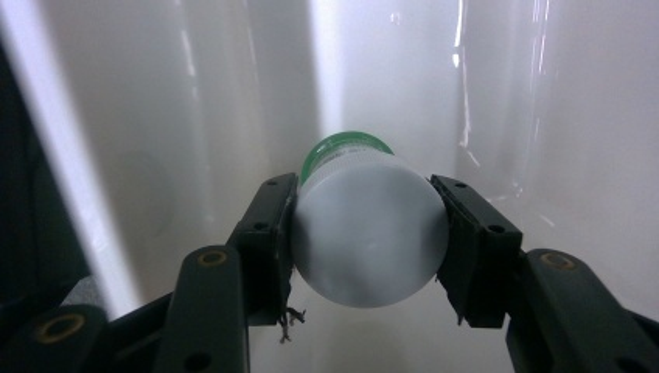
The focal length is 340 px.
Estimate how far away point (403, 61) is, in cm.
17.3
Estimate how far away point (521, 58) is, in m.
0.17
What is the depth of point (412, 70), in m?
0.17
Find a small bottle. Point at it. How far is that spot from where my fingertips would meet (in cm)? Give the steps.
Where the fingertips would meet: at (355, 212), depth ≈ 11.2 cm
Small bottle: at (369, 229), depth ≈ 8.6 cm
Ahead = object depth − fingertip depth = 8.6 − 11.2 = -2.6 cm
Right of the fingertips ≈ 0.1 cm
Down from the fingertips ≈ 0.2 cm
Straight-line distance = √(ahead² + right² + down²) = √((-2.6)² + 0.1² + 0.2²) = 2.6 cm
